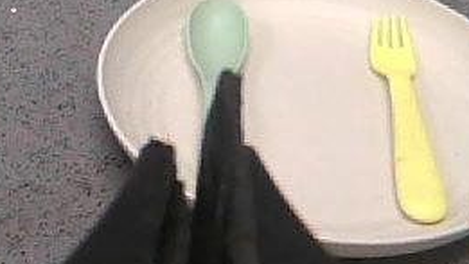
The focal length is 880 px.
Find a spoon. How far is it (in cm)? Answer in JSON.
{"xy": [216, 24], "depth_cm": 49.7}
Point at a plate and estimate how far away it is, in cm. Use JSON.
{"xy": [317, 105], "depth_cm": 47.6}
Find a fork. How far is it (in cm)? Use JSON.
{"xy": [419, 185], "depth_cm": 41.5}
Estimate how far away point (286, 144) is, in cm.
44.9
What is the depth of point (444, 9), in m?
0.516
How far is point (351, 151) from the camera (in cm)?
44.8
